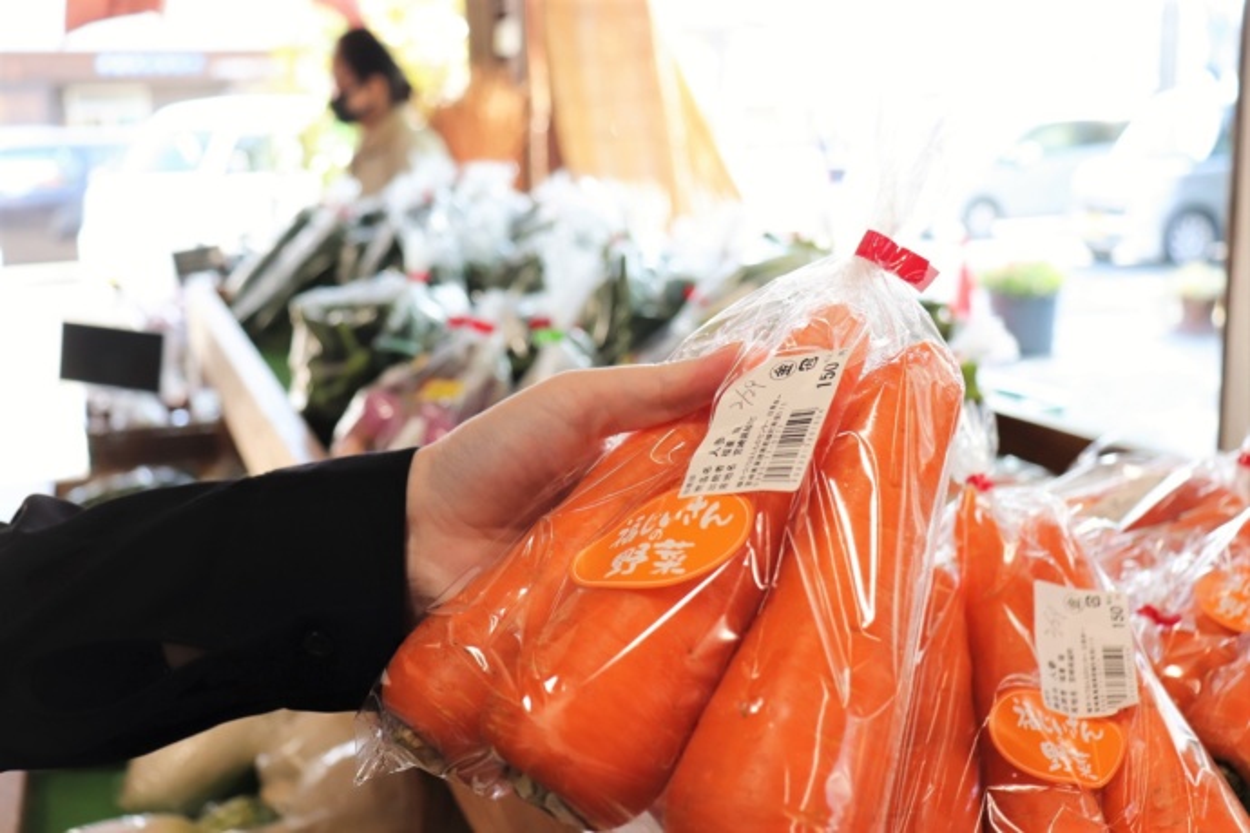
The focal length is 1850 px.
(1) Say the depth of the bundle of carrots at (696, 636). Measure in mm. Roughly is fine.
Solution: 558
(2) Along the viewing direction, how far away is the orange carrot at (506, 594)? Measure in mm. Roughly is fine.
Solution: 598
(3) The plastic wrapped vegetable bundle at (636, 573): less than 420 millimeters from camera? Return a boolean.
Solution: False
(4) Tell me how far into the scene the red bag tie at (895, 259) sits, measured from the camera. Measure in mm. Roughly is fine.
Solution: 633
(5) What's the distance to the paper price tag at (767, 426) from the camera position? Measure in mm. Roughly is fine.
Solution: 568
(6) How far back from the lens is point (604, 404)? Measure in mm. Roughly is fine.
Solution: 645
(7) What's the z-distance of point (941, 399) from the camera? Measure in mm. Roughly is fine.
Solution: 607
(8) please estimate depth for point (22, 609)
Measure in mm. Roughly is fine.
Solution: 666
